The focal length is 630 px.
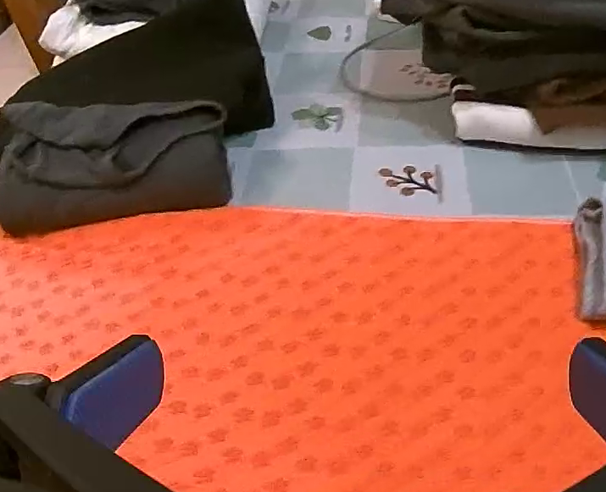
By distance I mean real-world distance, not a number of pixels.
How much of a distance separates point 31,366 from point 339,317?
231mm

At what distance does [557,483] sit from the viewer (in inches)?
12.91

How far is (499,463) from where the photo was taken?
0.345 m

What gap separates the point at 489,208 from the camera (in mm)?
511

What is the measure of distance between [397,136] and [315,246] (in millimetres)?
169

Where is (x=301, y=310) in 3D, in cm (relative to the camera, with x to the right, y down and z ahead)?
(-0.2, 4.6, 45.1)

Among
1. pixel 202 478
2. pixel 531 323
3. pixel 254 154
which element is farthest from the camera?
pixel 254 154

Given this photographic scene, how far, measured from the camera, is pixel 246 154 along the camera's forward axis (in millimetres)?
601

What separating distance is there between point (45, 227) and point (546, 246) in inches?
16.64

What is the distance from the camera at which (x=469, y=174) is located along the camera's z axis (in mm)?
547

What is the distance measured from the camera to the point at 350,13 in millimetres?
834

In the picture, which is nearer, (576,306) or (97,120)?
(576,306)

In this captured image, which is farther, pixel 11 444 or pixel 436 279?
pixel 436 279

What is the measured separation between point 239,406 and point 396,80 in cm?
43.0

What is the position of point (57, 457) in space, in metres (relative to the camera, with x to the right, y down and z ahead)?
(-0.029, 0.025, 0.067)

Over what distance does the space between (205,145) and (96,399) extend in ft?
1.446

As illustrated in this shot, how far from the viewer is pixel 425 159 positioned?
0.569 metres

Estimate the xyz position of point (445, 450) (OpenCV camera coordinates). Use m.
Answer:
(0.083, 0.124, 0.357)

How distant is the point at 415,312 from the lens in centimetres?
43.9

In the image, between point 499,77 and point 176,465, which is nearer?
point 176,465

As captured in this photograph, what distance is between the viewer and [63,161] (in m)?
0.514

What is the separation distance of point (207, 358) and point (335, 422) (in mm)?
102

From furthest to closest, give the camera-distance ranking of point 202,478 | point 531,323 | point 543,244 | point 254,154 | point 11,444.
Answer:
point 254,154 → point 543,244 → point 531,323 → point 202,478 → point 11,444
